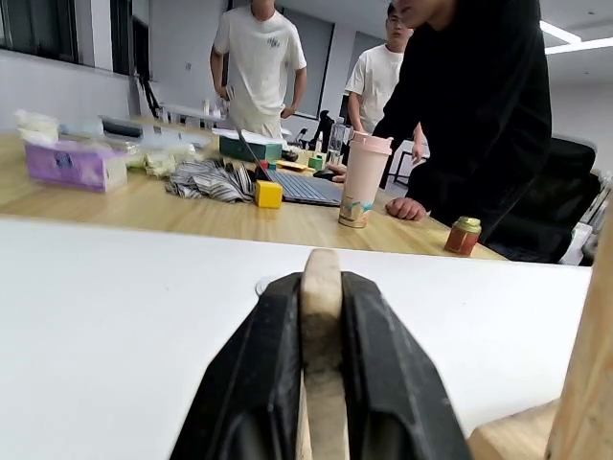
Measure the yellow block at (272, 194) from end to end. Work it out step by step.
Real size ≈ 5.0 cm
Opposite edges: (256, 194), (282, 194)
Apparent size = 282 − 256 = 26 px
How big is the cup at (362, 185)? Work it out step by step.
Real size ≈ 16.9 cm
Opposite edges: (353, 227), (373, 136)
Apparent size = √((373 − 353)² + (227 − 136)²) = 93 px
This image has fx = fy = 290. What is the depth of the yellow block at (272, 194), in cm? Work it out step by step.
Distance = focal length × real size / apparent size = 290 × 5.0 / 26 = 55.8 cm
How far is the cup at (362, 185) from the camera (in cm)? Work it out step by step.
Distance = focal length × real size / apparent size = 290 × 16.9 / 93 = 52.7 cm
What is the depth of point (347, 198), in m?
0.564
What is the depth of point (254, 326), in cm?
6.8
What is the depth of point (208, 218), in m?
0.449
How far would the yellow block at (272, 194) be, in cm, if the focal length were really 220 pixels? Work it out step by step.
Distance = focal length × real size / apparent size = 220 × 5.0 / 26 = 42.3 cm
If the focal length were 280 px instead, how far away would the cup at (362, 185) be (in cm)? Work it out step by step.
Distance = focal length × real size / apparent size = 280 × 16.9 / 93 = 50.9 cm
